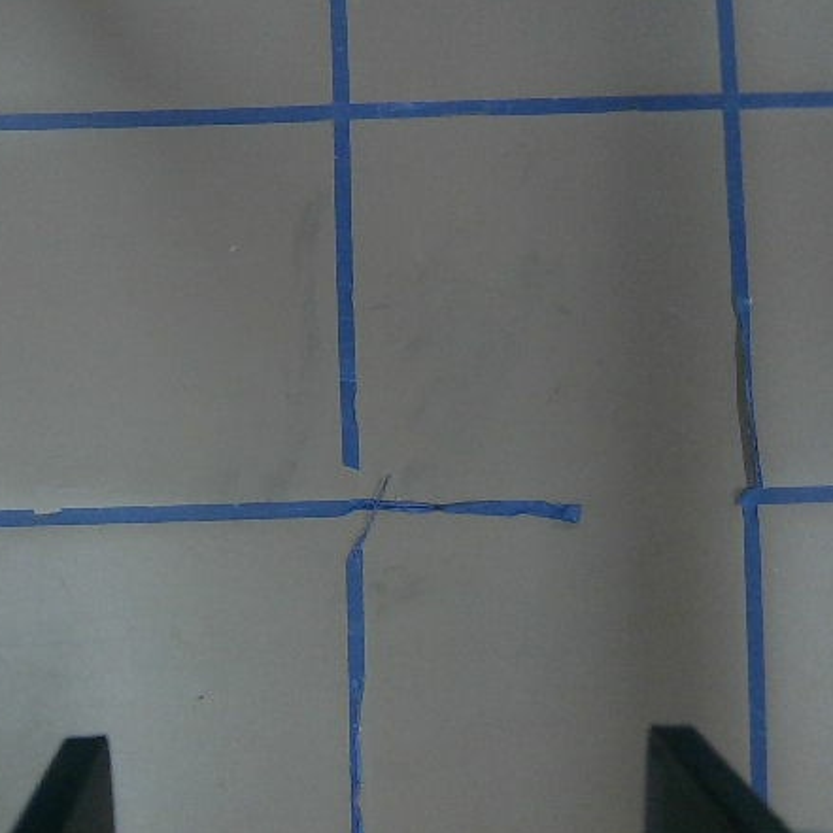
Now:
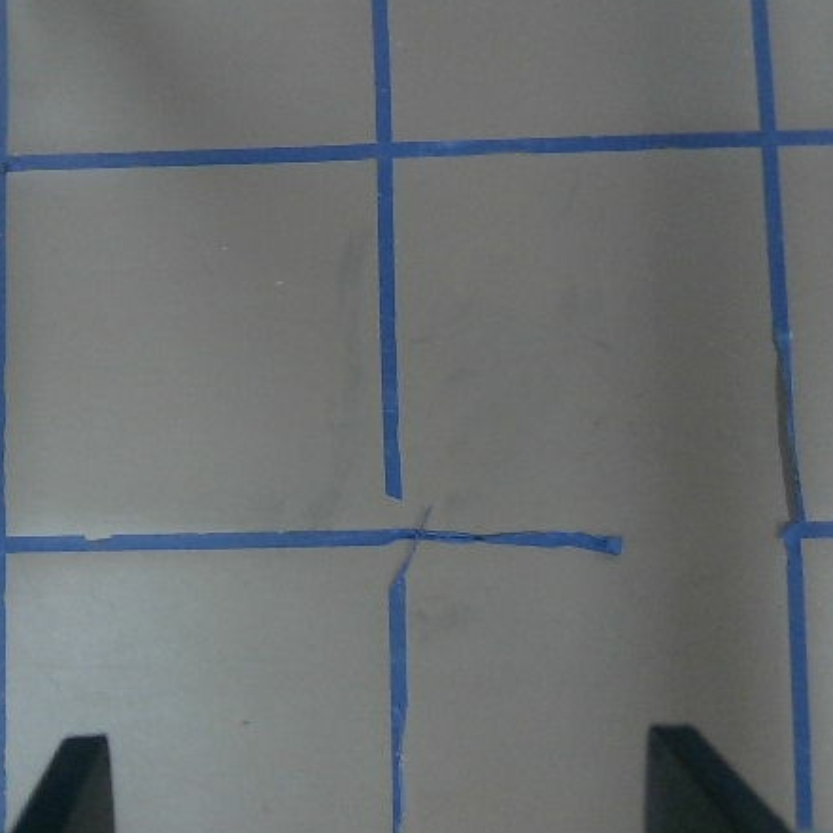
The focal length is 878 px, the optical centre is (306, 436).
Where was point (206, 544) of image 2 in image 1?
[159, 517]
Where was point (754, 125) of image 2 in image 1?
[716, 87]
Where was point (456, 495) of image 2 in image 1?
[414, 465]
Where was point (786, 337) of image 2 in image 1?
[745, 303]
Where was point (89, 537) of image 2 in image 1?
[38, 511]
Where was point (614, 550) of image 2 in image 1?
[573, 518]
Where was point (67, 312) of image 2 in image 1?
[12, 278]
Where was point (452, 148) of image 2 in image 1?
[409, 109]
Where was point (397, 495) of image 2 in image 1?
[354, 465]
